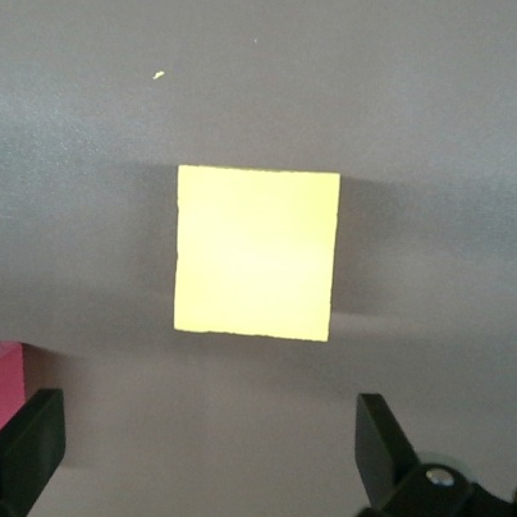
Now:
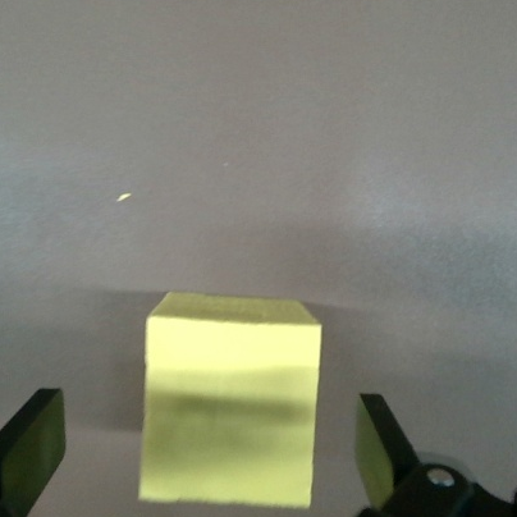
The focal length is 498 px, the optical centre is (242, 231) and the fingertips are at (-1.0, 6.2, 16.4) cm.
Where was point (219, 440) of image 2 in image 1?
[244, 282]
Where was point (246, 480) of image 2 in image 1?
[269, 318]
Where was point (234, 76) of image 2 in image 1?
out of view
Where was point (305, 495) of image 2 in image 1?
[322, 331]
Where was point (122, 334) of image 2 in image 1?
[158, 204]
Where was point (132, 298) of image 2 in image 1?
[168, 171]
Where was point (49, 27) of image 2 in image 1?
out of view
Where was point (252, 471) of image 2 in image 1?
[275, 310]
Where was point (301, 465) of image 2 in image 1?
[320, 305]
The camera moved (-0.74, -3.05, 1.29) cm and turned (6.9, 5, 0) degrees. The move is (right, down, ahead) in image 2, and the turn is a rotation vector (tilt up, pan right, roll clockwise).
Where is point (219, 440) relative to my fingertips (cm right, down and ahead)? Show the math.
Match in image 1: (244, 282)
Lens distortion: small
Corrected for the turn = (244, 282) rotated by (-6.9, -5, 0) degrees = (200, 344)
Parallax in y = 344 − 440 = -96 px
Pixels from centre = 344 − 231 = 113 px
Depth = (focal length × move down − pixels from centre × move ahead) ÷ parallax = (498 × (-3.05) − 113 × 1.29) ÷ (-96) = (-1518.9 − 145.77) ÷ (-96) = -1664.67 ÷ (-96) = 17.3 cm
Right of the camera = (x − centre x) × depth ÷ focal length = (219 − 242) × 17.3 ÷ 498 = -0.8 cm
Down from the camera = (y − centre y) × depth ÷ focal length = (440 − 231) × 17.3 ÷ 498 = 7.3 cm
Offset = (right, down, depth) − fingertips = (-0.8, 7.3, 17.3) − (-1.0, 6.2, 16.4) = (0.2, 1.1, 0.9) cm
Would closing now pinch that exact spot? maybe
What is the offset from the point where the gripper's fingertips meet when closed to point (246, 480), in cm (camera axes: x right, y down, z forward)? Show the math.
Match in image 1: (269, 318)
Lens distortion: small
Corrected for the turn = (269, 318) rotated by (-6.9, -5, 0) degrees = (226, 381)
Parallax in y = 381 − 480 = -99 px
Pixels from centre = 381 − 231 = 150 px
Depth = (focal length × move down − pixels from centre × move ahead) ÷ parallax = (498 × (-3.05) − 150 × 1.29) ÷ (-99) = (-1518.9 − 193.5) ÷ (-99) = -1712.4 ÷ (-99) = 17.3 cm
Right of the camera = (x − centre x) × depth ÷ focal length = (246 − 242) × 17.3 ÷ 498 = 0.1 cm
Down from the camera = (y − centre y) × depth ÷ focal length = (480 − 231) × 17.3 ÷ 498 = 8.7 cm
Offset = (right, down, depth) − fingertips = (0.1, 8.7, 17.3) − (-1.0, 6.2, 16.4) = (1.1, 2.5, 0.9) cm
Would closing now pinch that exact spot? no
